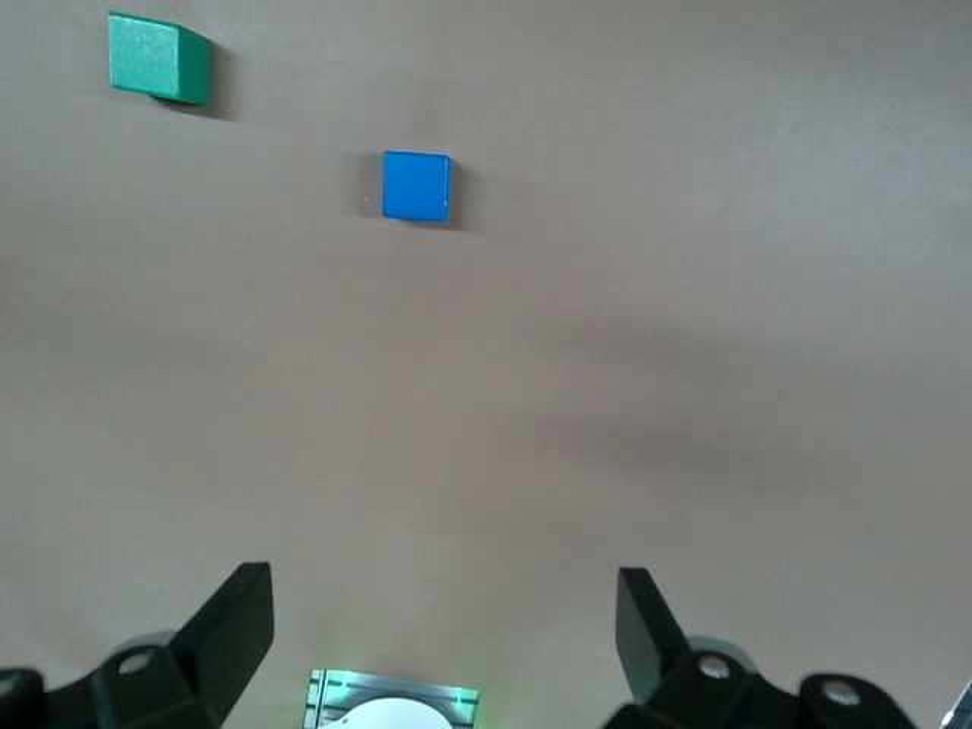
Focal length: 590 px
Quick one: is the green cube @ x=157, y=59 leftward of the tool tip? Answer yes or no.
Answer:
yes
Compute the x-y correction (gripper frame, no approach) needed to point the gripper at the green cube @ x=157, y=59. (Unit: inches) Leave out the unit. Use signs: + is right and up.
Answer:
(-8.8, 9.7)
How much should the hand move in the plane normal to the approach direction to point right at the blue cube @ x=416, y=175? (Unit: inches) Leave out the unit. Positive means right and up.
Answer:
(-1.6, 6.7)
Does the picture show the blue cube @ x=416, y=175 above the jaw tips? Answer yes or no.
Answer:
yes
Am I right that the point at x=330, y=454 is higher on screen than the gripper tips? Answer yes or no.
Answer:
yes
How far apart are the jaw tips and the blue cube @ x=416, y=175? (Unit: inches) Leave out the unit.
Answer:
13.9
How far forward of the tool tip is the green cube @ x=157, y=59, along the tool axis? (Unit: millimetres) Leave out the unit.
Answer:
283
